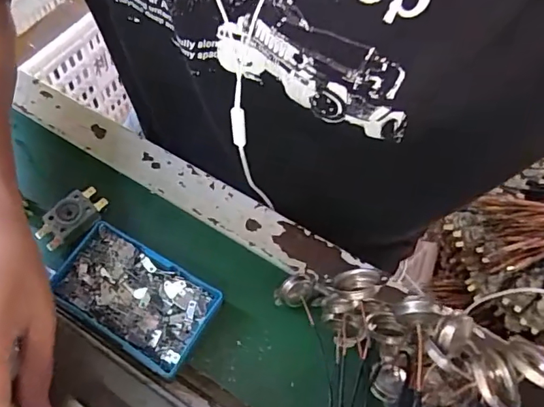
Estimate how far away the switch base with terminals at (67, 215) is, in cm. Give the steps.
Opposite edges: (35, 236), (96, 191)
Physical span ≈ 6.2 cm
Span in the image = √((96 - 35)² + (236 - 191)²) = 76 px
Focal length ≈ 470 px
Depth = focal length × physical span / span in the image = 470 × 6.2 / 76 = 38.3 cm
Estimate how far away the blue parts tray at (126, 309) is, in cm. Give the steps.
Opposite edges: (70, 255), (198, 339)
Physical span ≈ 11.5 cm
Span in the image = √((198 - 70)² + (339 - 255)²) = 153 px
Depth = focal length × physical span / span in the image = 470 × 11.5 / 153 = 35.3 cm
